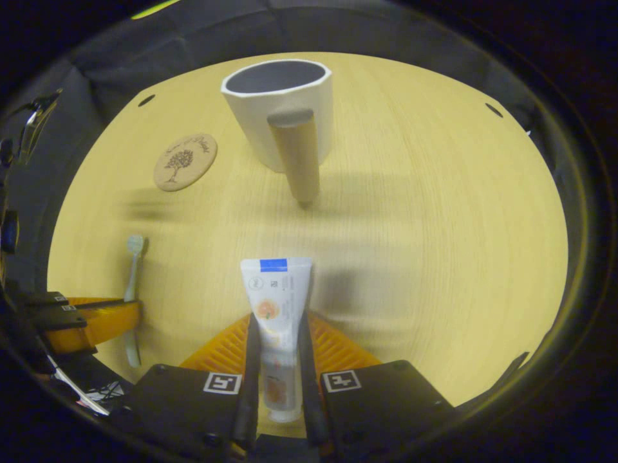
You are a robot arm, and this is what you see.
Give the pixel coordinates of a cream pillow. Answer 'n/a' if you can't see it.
n/a
